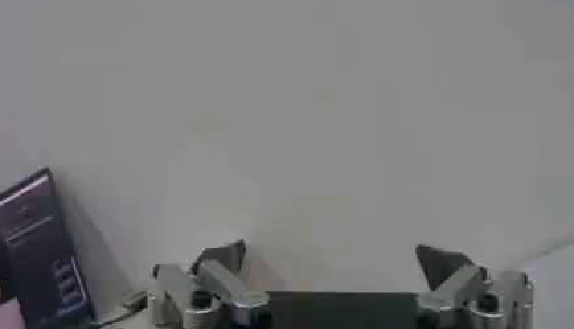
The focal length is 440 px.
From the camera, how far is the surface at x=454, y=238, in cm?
Approximately 63.5 cm.
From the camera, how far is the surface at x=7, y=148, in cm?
Approximately 75.2 cm.
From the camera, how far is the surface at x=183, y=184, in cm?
Approximately 70.3 cm.
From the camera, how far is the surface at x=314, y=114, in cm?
Approximately 63.0 cm.
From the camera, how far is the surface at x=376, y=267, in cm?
Approximately 67.3 cm.
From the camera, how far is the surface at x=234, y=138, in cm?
Approximately 66.5 cm.
